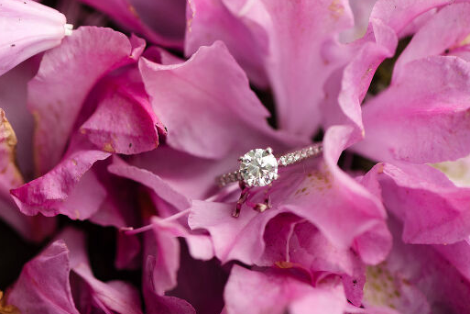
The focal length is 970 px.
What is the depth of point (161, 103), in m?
0.166
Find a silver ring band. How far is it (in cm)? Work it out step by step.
Pixel: (280, 162)
Edge pixels: (216, 182), (322, 148)
Apparent size = √((322 − 216)² + (182 − 148)²) = 111 px
Real size ≈ 1.9 cm
Depth = focal length × real size / apparent size = 970 × 1.9 / 111 = 16.6 cm
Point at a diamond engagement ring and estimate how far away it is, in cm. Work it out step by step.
Pixel: (263, 170)
Edge pixels: (220, 186), (321, 143)
Apparent size = √((321 − 220)² + (186 − 143)²) = 110 px
Real size ≈ 1.9 cm
Depth = focal length × real size / apparent size = 970 × 1.9 / 110 = 16.8 cm
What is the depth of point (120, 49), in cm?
16.0
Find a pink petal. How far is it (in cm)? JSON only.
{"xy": [293, 23], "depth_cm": 16.8}
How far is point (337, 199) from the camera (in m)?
0.149
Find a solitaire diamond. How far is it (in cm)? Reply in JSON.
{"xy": [258, 167], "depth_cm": 16.4}
